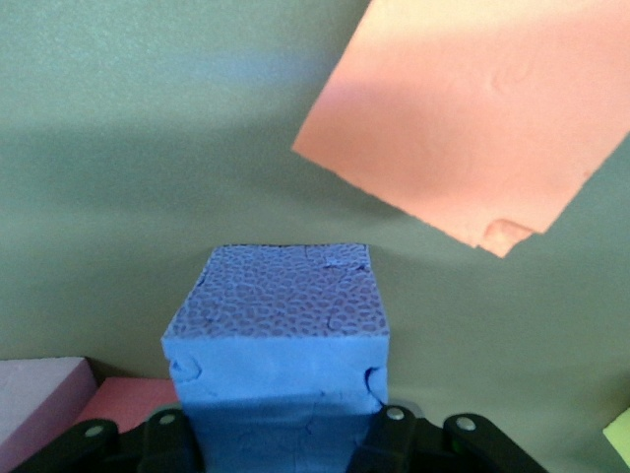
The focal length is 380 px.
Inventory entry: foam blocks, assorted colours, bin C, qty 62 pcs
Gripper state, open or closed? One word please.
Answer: Open
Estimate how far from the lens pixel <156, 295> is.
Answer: 0.165 m
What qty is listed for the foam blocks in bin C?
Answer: 62 pcs
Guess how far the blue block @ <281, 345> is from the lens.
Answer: 0.098 m
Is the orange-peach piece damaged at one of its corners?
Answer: Yes, one corner is torn.
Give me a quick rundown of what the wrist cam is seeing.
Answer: A blue foam-like block with a pebbled top face sits between two black gripper fingers, over a plain grey-green surface. A large orange-peach piece with a torn corner is at the upper right. A light purple block and a reddish-pink piece are at the lower left, and a bit of something yellow-green shows at the right edge.
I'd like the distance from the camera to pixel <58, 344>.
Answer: 0.179 m
